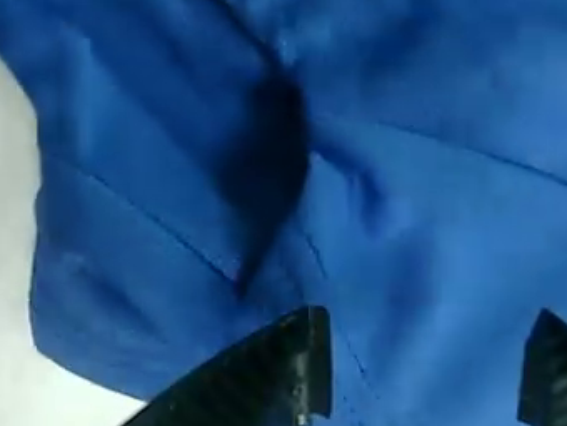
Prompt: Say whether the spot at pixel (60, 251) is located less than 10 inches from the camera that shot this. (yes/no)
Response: Yes

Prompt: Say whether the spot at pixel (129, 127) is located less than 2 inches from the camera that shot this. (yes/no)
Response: No

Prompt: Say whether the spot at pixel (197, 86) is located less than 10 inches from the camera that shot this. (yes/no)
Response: Yes

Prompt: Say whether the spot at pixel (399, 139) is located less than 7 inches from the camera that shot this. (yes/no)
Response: Yes

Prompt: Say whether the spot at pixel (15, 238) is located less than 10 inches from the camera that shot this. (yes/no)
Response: Yes

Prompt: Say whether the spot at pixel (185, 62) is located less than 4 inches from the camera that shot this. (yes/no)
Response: No

